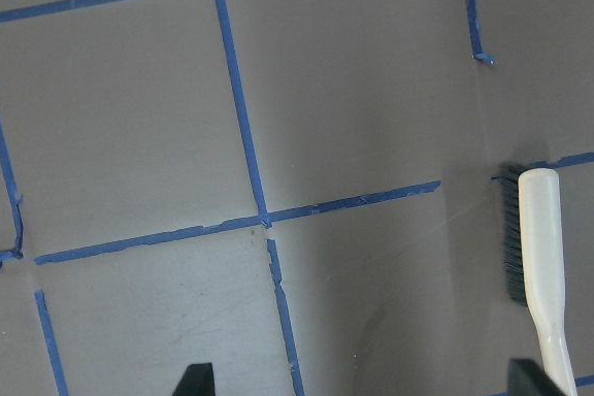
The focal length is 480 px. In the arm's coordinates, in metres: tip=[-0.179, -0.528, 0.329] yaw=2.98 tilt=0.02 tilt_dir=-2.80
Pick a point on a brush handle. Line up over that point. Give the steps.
Brush handle: pixel (540, 231)
Where the gripper would land: (327, 226)
Gap right in the picture ≈ 0.205 m
Gap up in the picture ≈ -0.001 m
Picture right, in the arm's axes = (cos(yaw), sin(yaw)) = (cos(2.98), sin(2.98)) = (-0.987, 0.161)
Picture up, in the arm's axes = (-sin(yaw), cos(yaw)) = (-0.161, -0.987)
Move = gap right × picture right + gap up × picture up = 0.205 × (-0.987, 0.161) + (-0.001) × (-0.161, -0.987) = (-0.202, 0.034) m
New position = tip + move = (-0.179, -0.528) + (-0.202, 0.034) = (-0.381, -0.494) m
Length of the move = √((-0.202)² + 0.034²) = 0.205 m
Lined up already (within 0.02 m)? 0.205 ≥ 0.02, so no
